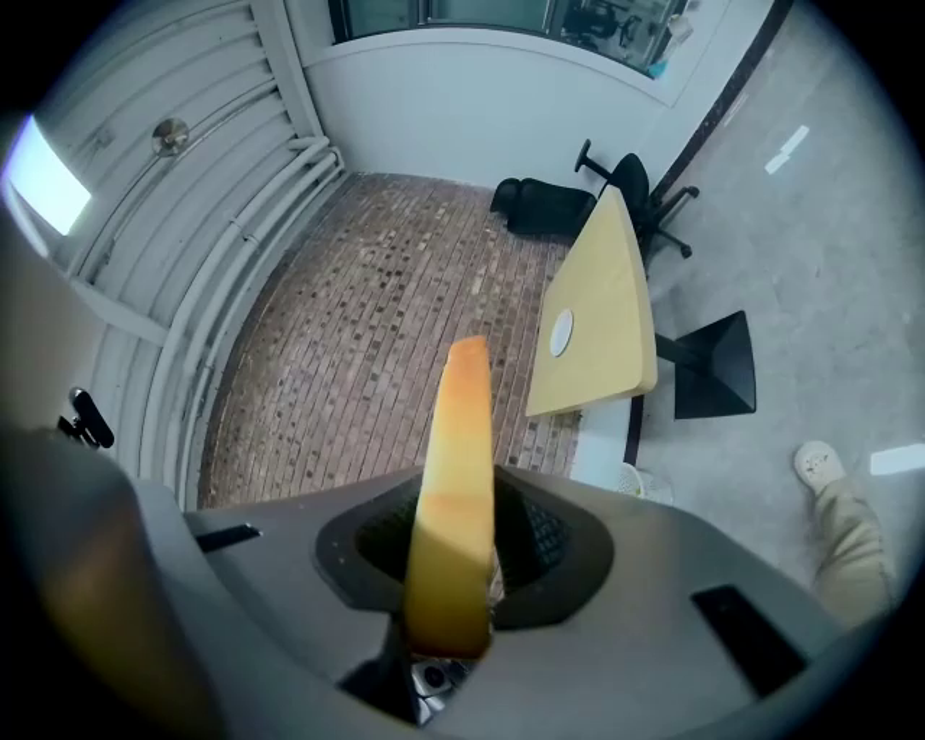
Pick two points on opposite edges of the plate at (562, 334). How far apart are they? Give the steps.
True size ≈ 16.6 cm
Edge pixels: (555, 358), (567, 308)
Apparent size = √((567 - 555)² + (358 - 308)²) = 51 px
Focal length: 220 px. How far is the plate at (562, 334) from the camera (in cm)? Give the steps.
Depth = focal length × true size / apparent size = 220 × 16.6 / 51 = 71.6 cm
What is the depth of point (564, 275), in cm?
78.8
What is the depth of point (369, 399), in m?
1.051
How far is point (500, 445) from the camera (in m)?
1.022
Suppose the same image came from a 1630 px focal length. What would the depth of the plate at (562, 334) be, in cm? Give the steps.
Depth = focal length × true size / apparent size = 1630 × 16.6 / 51 = 530.5 cm
